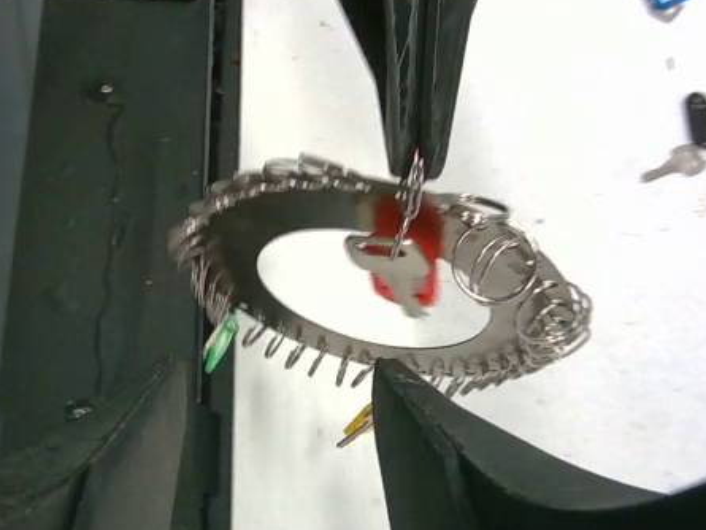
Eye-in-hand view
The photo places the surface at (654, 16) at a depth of 55 centimeters.
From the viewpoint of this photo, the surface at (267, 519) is 38 centimeters away.
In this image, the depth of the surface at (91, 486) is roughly 7 centimeters.
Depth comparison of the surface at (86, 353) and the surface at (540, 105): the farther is the surface at (540, 105).
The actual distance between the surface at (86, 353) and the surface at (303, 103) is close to 24 centimeters.
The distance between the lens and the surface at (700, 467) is 43 centimeters.
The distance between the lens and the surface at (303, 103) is 48 centimeters.
